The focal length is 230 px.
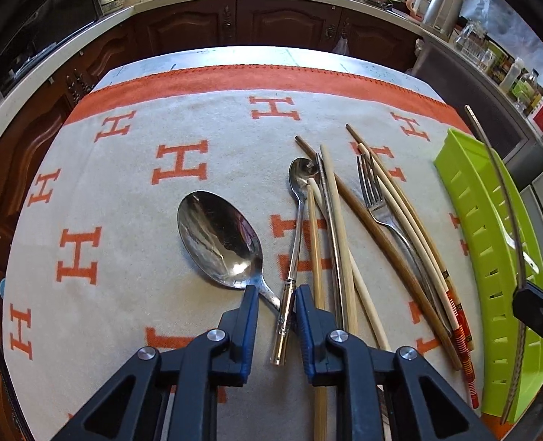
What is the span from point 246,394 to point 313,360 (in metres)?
0.066

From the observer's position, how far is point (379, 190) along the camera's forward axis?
0.171 m

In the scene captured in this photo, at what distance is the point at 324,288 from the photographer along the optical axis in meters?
0.134

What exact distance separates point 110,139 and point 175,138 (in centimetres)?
7.9

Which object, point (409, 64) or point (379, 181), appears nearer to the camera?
point (379, 181)

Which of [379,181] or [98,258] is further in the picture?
[379,181]

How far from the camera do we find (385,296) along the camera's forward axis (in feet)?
0.440

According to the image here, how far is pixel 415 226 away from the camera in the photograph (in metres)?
0.156

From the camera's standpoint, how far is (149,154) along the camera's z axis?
174 mm

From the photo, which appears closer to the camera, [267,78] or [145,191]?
[145,191]

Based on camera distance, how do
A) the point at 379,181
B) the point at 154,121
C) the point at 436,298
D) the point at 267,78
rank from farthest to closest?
the point at 267,78 > the point at 154,121 > the point at 379,181 > the point at 436,298

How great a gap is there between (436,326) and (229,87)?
30.5 cm

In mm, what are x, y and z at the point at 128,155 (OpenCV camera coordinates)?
(-129, -61, 173)

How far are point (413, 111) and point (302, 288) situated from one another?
12.19 inches

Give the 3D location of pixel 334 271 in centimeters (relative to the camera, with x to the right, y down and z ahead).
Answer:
(4.0, 3.2, 13.8)

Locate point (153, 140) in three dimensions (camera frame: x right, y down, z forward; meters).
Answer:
(-0.108, -0.075, 0.182)

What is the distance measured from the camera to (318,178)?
16.8 centimetres

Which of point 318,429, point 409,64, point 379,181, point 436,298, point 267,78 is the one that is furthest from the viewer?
point 409,64

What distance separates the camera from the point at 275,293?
13.0cm

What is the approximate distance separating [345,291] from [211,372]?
9.2cm

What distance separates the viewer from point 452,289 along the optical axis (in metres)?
0.132

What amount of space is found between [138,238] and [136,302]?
4.4cm

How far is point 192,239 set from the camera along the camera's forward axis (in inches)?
4.85
